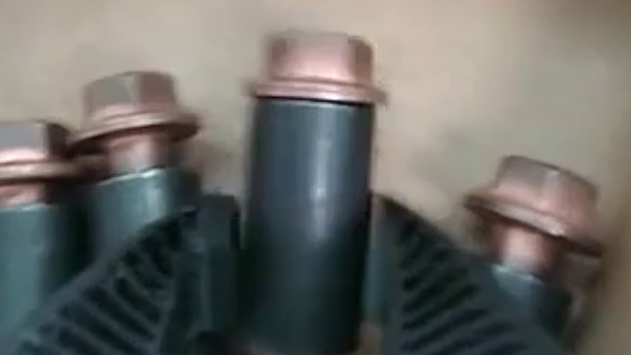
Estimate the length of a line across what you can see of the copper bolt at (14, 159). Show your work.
Physical size ≈ 1.4 cm
Edge pixels: (12, 122), (17, 203)
Size in the image = sqrt((17 - 12)^2 + (203 - 122)^2) = 81 px
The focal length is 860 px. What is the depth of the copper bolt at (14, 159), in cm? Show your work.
Distance = focal length * physical size / size in the image = 860 * 1.4 / 81 = 14.9 cm
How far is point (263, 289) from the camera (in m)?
0.124
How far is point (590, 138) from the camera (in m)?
0.151
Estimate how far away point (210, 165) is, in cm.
15.8
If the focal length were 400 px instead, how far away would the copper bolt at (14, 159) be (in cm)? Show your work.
Distance = focal length * physical size / size in the image = 400 * 1.4 / 81 = 6.9 cm
